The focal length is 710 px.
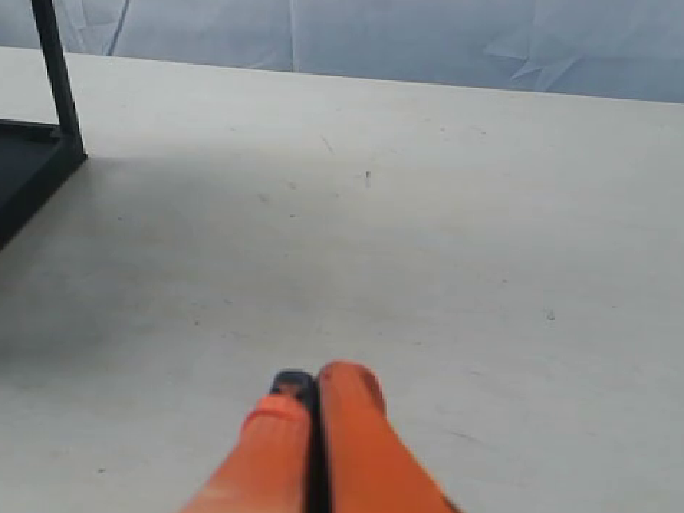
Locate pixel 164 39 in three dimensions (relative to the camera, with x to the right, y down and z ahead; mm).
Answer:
(-200, -245, 788)

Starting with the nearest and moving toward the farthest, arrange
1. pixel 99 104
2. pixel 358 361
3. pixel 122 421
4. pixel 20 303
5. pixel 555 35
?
pixel 122 421
pixel 358 361
pixel 20 303
pixel 99 104
pixel 555 35

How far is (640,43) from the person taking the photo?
68.2cm

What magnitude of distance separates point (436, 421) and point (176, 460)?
0.399ft

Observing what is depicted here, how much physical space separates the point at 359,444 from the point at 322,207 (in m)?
0.404

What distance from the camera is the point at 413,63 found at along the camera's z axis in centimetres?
74.0

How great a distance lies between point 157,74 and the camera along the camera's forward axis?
2.216ft

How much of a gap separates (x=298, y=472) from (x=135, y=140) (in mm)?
521

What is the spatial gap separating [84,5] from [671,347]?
700mm

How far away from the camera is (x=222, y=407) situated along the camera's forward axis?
0.345 meters

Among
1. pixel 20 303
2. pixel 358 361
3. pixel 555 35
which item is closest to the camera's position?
pixel 358 361

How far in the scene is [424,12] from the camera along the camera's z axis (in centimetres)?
70.7

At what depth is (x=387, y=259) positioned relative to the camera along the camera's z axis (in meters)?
0.442

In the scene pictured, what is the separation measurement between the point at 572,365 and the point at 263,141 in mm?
305

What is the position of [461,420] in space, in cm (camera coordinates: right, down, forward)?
(5.7, 7.8, 34.3)

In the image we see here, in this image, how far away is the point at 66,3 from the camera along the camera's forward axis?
792 millimetres

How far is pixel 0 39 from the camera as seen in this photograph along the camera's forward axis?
83.8cm

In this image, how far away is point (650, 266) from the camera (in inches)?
17.38

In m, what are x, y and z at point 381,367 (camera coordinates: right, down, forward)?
(0.020, 0.057, 0.369)

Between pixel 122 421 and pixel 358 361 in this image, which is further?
pixel 358 361

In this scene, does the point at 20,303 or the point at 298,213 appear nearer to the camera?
the point at 20,303

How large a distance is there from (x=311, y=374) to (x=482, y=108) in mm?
546

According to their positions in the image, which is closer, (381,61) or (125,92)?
(125,92)
